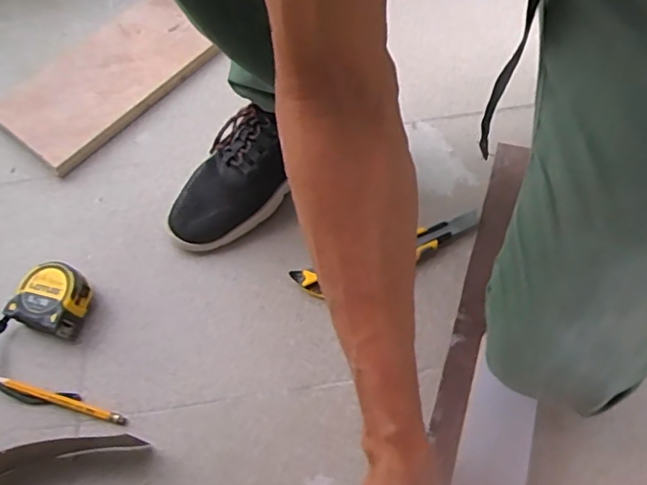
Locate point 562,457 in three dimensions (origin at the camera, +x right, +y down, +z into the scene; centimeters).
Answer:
(20.8, 18.7, 46.6)

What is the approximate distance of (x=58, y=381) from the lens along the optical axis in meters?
0.51

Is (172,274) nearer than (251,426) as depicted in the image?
No

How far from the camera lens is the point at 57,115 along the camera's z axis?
65.3 centimetres

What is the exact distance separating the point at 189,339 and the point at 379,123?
327 millimetres

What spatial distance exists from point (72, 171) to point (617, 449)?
0.63 metres

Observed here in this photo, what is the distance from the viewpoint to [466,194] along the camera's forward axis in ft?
1.94

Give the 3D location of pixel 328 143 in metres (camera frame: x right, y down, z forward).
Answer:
(0.002, -0.055, 0.298)

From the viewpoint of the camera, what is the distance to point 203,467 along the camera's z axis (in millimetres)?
466

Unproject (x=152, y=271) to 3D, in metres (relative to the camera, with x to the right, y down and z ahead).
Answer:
(-0.183, 0.031, 0.566)

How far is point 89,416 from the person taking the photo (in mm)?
492

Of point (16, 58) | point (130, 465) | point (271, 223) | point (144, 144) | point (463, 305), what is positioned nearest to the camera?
point (130, 465)

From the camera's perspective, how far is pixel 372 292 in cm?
31.6

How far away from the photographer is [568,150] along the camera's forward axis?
0.39 metres

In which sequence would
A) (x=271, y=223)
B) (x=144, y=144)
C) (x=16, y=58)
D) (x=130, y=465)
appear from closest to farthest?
(x=130, y=465), (x=271, y=223), (x=144, y=144), (x=16, y=58)

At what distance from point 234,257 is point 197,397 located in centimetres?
14.9

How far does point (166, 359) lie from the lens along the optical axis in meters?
0.52

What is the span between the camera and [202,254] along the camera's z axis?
0.57m

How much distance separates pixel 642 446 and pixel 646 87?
0.962 ft

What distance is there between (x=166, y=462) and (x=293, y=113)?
0.34 m

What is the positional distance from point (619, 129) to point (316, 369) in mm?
318

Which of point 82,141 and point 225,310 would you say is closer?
point 225,310

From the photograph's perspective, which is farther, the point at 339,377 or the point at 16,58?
the point at 16,58
